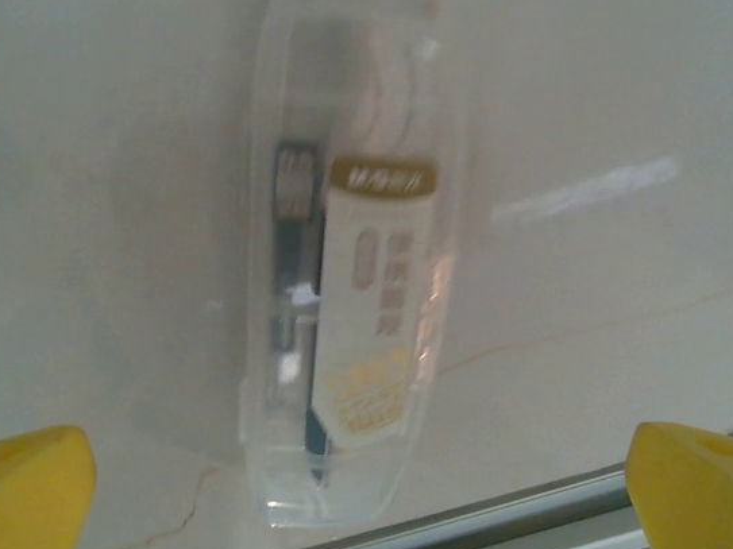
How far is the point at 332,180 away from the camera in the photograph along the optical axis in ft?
0.344

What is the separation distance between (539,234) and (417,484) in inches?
3.39

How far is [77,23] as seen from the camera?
0.336ft

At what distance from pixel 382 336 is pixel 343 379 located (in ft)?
0.049

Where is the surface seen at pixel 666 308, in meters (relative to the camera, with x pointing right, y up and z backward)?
(0.083, -0.009, -0.148)

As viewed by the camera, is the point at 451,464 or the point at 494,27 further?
the point at 451,464

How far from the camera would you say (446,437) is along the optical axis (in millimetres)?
160

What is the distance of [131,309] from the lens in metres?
0.130

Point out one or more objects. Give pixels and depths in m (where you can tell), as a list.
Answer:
- clear plastic pack (343,283)
- metal rail (525,532): 0.180 m

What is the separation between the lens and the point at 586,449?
0.169 meters

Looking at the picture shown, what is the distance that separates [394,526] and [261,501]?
0.045 meters

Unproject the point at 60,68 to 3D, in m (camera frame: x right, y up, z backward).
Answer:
(-0.063, 0.043, -0.105)

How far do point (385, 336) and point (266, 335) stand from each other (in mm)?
30

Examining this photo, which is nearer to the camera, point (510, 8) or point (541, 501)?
point (510, 8)

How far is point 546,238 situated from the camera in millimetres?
135

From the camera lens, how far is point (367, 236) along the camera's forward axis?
0.110m

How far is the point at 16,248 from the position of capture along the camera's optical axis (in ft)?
0.394
